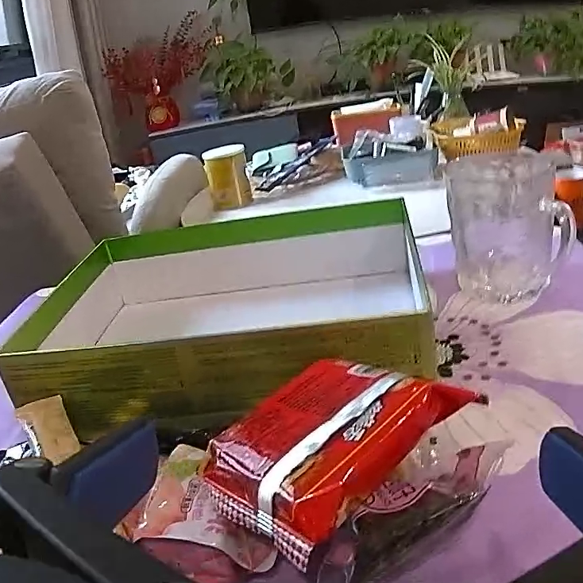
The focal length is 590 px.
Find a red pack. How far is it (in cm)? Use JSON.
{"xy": [303, 460], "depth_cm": 21.4}
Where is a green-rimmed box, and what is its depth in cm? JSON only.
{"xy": [126, 323], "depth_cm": 49.1}
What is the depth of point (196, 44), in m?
2.431
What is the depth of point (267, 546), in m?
0.234
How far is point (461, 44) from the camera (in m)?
2.473
